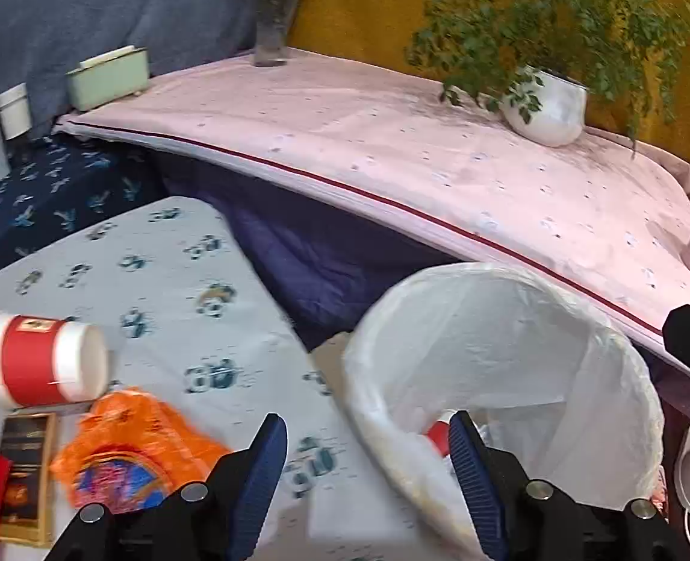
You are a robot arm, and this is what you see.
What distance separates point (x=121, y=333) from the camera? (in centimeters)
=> Point (x=121, y=333) appears at a camera distance of 24.8 cm.
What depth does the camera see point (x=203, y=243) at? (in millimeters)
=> In this image, the depth of point (x=203, y=243) is roughly 338 mm.
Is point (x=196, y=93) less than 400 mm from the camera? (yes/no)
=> no
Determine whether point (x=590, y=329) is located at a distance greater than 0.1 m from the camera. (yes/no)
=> yes
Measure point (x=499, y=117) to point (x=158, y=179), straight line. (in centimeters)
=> The distance separating point (x=499, y=117) and point (x=158, y=179) is roughly 72.5 cm.
